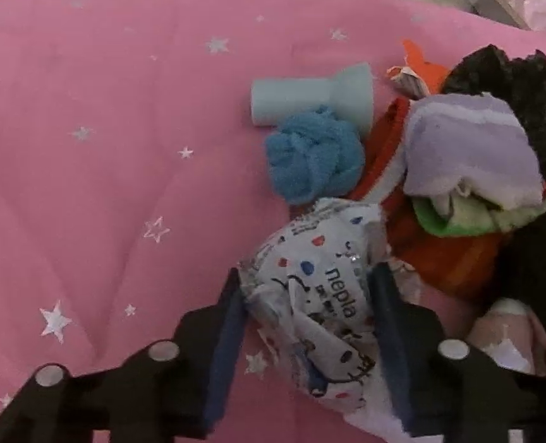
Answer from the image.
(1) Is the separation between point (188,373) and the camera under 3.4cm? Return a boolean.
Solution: false
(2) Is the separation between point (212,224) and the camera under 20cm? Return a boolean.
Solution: true
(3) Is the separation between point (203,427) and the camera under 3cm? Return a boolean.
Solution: false
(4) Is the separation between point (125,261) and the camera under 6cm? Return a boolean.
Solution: false
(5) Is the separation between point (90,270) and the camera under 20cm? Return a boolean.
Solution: true
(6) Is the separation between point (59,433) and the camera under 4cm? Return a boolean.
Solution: false
